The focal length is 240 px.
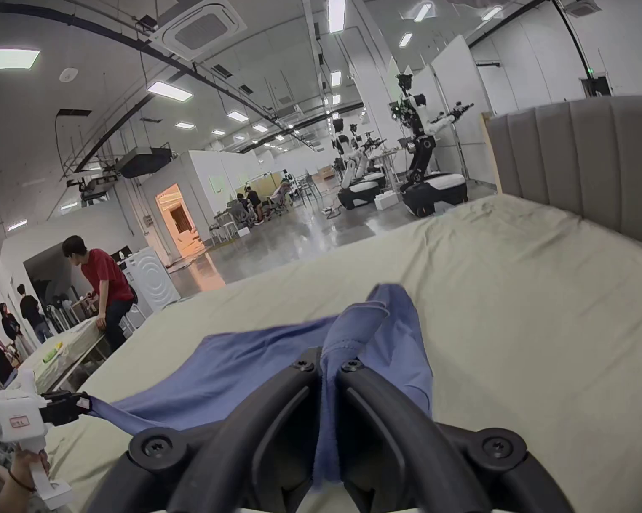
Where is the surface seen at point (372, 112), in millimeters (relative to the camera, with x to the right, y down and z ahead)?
(1271, -3618, 5249)

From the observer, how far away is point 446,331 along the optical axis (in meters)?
0.374

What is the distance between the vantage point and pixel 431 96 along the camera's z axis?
2.779 m

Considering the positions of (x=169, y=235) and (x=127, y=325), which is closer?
(x=127, y=325)

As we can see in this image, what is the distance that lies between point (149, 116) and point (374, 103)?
726.3cm

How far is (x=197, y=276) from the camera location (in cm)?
404.4

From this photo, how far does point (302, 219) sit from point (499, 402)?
16.197ft

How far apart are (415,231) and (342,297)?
432 millimetres

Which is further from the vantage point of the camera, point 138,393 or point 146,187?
point 146,187

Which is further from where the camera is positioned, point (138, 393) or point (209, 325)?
point (209, 325)

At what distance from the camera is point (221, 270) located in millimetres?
3664

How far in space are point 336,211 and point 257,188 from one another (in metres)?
4.001

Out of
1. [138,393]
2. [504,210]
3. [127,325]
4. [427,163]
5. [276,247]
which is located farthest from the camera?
[276,247]

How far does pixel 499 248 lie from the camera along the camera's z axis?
0.522 m

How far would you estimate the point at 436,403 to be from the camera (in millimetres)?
262

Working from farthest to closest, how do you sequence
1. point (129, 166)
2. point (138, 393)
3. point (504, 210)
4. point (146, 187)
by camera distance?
point (146, 187) → point (129, 166) → point (504, 210) → point (138, 393)

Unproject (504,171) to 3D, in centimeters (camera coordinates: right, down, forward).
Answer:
(78.0, -36.4, 78.4)

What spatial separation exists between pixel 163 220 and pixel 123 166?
2464 mm

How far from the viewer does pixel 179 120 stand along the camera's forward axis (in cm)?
658.8

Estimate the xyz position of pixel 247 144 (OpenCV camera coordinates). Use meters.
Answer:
(-2.670, -4.039, 7.826)

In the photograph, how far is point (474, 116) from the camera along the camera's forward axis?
2.036 metres

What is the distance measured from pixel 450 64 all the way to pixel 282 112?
7.037 meters

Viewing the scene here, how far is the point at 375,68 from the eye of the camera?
15.458ft
